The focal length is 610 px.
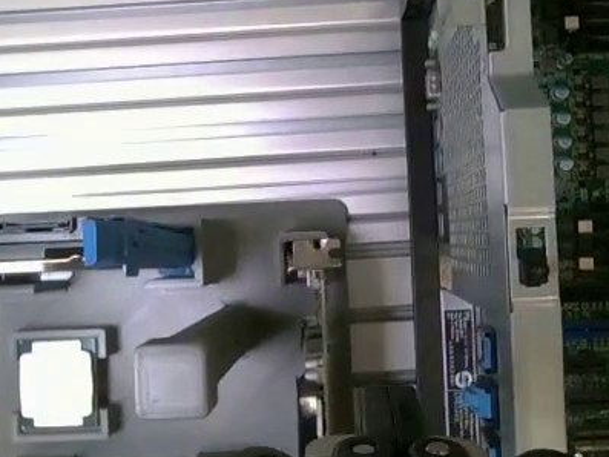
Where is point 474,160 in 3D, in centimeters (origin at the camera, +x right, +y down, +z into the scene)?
(6.9, -2.8, 24.0)

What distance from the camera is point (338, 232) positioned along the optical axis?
0.368 meters

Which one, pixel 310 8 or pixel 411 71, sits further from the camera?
pixel 310 8

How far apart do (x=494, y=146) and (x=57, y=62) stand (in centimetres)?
29.8

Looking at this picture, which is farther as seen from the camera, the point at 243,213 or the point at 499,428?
the point at 243,213

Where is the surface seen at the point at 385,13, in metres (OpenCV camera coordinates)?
(0.051, -0.135, 0.374)

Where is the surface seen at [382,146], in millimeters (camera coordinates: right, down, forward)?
(49, -51, 374)

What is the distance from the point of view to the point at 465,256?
0.883ft

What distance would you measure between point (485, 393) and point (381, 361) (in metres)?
0.150

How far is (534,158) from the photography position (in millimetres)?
196

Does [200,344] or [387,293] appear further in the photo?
[387,293]

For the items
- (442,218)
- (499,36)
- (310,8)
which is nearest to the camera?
(499,36)

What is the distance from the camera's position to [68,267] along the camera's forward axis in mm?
227

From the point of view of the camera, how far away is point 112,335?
1.218 ft

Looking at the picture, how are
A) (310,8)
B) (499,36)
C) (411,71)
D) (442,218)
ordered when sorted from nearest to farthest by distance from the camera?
1. (499,36)
2. (442,218)
3. (411,71)
4. (310,8)

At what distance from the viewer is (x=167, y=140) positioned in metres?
0.384

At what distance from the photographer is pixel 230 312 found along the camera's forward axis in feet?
1.135

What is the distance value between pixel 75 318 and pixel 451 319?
0.225m

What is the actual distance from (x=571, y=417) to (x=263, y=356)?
0.183 metres

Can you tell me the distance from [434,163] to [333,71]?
0.088m

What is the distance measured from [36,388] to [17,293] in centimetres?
5.9

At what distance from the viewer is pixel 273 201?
373mm

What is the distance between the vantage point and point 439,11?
31.5cm
